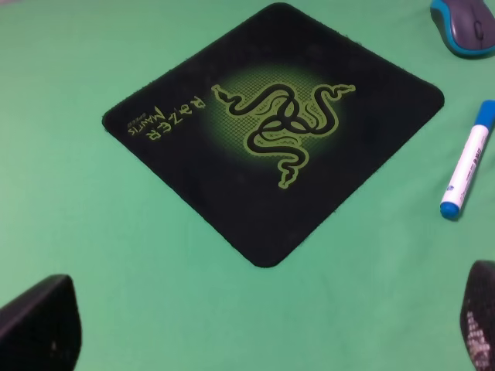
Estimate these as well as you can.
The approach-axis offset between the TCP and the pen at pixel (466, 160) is 30.2 centimeters.
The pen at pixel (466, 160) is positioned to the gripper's right.
